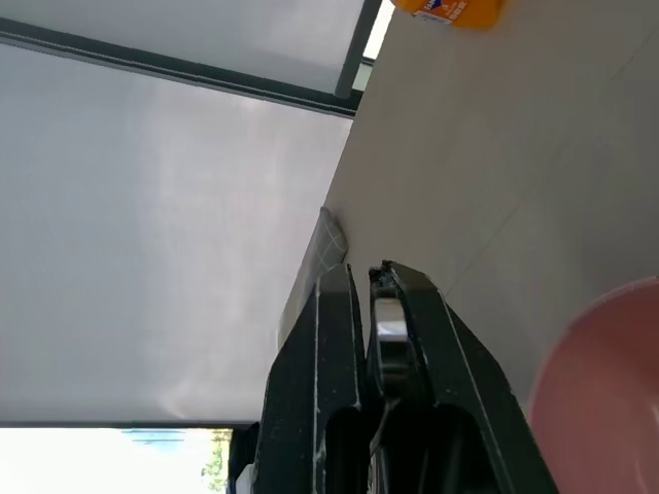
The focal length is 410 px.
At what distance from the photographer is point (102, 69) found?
0.750 metres

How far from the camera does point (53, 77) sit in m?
0.752

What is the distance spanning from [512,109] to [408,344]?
0.292 metres

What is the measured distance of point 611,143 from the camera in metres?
0.221

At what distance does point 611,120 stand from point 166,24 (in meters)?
0.715

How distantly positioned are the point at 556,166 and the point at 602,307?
126mm

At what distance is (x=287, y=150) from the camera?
0.905 metres

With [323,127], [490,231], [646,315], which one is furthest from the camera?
[323,127]

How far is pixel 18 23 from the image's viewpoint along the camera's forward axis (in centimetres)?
67.4

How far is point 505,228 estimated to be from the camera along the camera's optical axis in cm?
29.3

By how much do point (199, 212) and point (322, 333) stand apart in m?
0.994

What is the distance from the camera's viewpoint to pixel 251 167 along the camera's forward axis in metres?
0.929

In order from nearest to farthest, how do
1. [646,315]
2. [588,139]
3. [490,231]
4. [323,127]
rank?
[646,315]
[588,139]
[490,231]
[323,127]

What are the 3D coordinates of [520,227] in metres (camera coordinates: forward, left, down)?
(0.278, -0.135, -0.011)

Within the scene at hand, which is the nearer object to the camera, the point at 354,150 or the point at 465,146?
the point at 465,146

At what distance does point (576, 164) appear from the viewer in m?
0.241

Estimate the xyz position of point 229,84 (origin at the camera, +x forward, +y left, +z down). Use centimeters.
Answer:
(78.4, 18.5, -30.9)

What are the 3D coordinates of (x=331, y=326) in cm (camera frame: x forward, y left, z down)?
(6.9, -0.1, 1.4)

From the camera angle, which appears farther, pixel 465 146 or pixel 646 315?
pixel 465 146

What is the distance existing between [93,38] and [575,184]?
0.796m

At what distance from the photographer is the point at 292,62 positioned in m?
0.759

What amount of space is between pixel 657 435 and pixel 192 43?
0.804 metres
